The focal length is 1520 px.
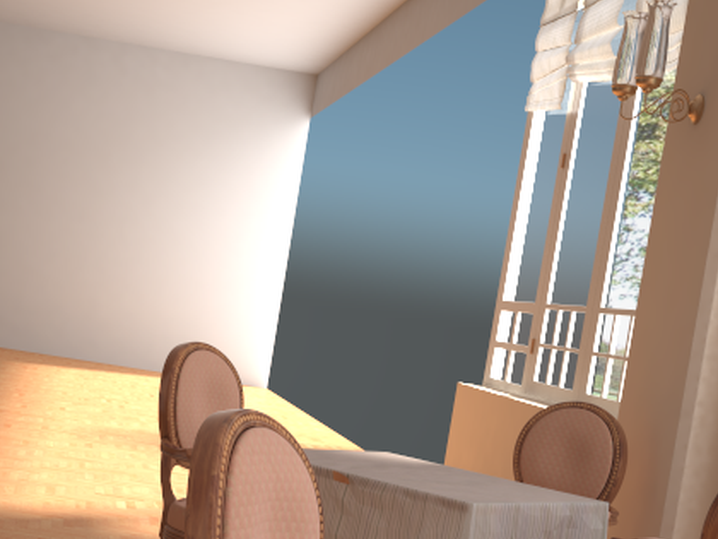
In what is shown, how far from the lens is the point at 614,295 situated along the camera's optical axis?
23.7ft

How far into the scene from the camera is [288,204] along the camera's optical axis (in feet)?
63.1

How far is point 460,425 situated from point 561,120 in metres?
1.81

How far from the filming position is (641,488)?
516 centimetres

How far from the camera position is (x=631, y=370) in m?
5.44

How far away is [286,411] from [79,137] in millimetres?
5169

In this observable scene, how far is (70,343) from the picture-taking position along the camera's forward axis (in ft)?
61.4

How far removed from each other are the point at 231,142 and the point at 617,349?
41.0ft

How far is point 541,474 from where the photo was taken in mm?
5143

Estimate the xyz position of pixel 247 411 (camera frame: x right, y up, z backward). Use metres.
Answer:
(-0.17, -0.21, -2.29)

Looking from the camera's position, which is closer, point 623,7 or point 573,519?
point 573,519

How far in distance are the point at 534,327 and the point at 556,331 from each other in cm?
36

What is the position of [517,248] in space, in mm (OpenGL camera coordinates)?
(897, 114, -8931)

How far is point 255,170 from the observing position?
19.2 meters

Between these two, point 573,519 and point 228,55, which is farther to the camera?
point 228,55

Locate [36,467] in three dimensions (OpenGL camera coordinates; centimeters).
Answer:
(-175, -108, -809)

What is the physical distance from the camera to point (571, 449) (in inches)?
201

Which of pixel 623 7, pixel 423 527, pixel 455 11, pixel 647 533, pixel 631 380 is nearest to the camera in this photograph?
pixel 423 527

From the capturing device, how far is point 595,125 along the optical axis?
7.93 m

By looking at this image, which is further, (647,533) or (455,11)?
(455,11)

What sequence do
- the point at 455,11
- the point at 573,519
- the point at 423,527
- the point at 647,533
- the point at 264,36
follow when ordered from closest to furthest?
the point at 423,527
the point at 573,519
the point at 647,533
the point at 455,11
the point at 264,36

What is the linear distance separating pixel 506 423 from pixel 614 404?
1108mm

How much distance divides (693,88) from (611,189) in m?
2.18
